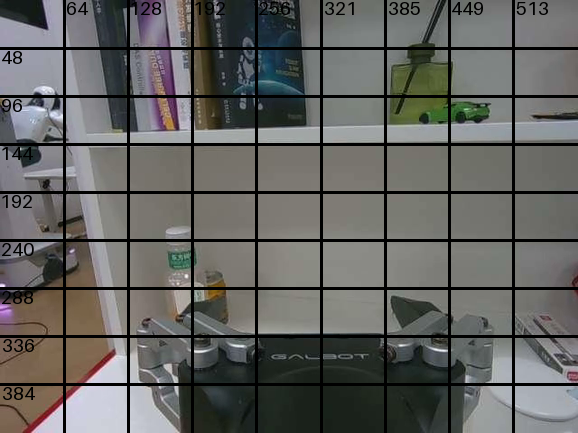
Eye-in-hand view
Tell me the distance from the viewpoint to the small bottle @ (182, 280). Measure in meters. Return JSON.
{"result_m": 0.52}
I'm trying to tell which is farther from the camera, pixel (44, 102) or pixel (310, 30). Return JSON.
{"result": "pixel (44, 102)"}
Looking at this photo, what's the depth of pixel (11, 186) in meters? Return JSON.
{"result_m": 2.37}
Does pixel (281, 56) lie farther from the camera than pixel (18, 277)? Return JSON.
{"result": false}
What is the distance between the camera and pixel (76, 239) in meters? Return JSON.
{"result_m": 3.45}
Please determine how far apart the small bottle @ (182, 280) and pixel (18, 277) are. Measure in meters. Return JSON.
{"result_m": 2.58}
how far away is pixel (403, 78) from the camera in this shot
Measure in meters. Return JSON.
{"result_m": 0.55}
